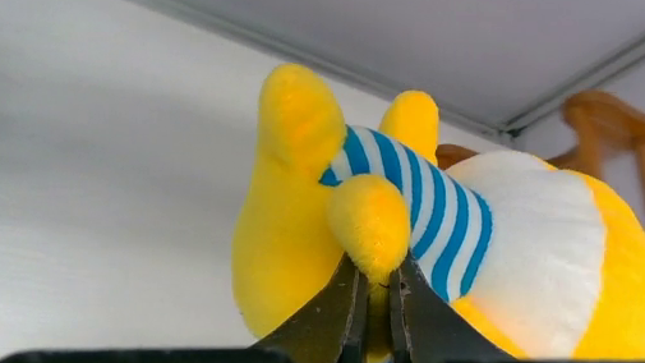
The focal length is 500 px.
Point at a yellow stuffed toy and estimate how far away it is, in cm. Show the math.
Location: (529, 246)
Endpoints: (245, 198), (642, 230)
Apparent span = sqrt((642 - 245)^2 + (230 - 198)^2) = 398 px
Real span: about 14.4 cm
Distance = focal length * real span / apparent span = 500 * 14.4 / 398 = 18.1 cm
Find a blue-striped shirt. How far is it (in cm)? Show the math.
Location: (450, 216)
Endpoints: (346, 137), (479, 264)
Apparent span = sqrt((479 - 346)^2 + (264 - 137)^2) = 184 px
Real span: about 6.0 cm
Distance = focal length * real span / apparent span = 500 * 6.0 / 184 = 16.3 cm
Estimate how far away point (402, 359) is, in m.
0.074
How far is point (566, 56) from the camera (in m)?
0.730
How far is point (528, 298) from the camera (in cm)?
16.3
